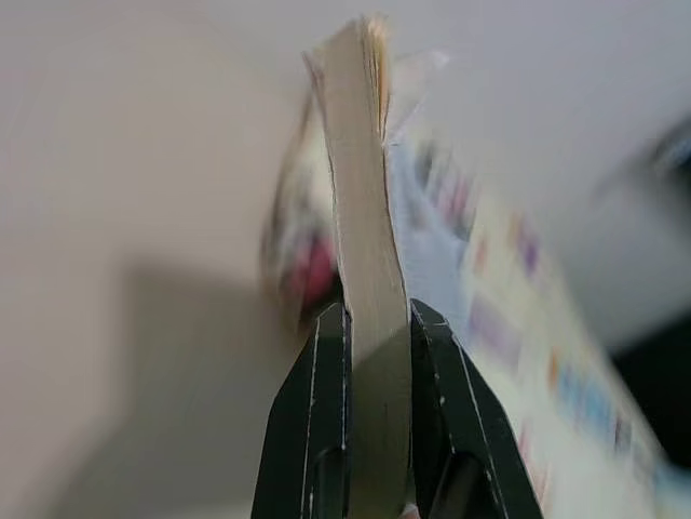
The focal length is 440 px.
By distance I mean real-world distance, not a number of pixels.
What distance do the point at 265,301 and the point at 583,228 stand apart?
850 mm

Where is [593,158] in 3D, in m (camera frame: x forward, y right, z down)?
(0.863, 0.486, -0.195)

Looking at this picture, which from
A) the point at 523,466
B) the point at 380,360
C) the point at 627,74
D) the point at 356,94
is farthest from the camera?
the point at 627,74

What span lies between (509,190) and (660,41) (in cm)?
36.9

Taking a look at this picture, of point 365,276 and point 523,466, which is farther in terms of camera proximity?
point 365,276

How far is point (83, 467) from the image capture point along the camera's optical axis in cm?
18.6

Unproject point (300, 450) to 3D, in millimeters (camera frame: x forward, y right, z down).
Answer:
(65, -7, 29)

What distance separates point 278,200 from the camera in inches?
17.19

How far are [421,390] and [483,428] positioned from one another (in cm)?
1.3

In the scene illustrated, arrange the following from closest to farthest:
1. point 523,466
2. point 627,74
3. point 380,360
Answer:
point 523,466
point 380,360
point 627,74

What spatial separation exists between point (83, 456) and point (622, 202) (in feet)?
3.367

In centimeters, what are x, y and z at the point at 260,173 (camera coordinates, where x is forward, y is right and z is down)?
(45.2, -9.1, -8.6)

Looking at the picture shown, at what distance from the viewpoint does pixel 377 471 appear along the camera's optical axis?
83 mm

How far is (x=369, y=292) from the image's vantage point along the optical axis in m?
0.092

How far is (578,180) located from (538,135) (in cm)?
13.8

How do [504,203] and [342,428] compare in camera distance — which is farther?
[504,203]

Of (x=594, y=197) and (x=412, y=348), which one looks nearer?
(x=412, y=348)

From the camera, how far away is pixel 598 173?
879 mm

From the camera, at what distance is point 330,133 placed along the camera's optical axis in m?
0.109

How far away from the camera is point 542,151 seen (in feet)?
2.783

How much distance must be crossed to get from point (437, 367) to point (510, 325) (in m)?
0.520

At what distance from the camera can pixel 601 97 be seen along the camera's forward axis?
0.819 m

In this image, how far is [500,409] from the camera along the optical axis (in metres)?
0.073
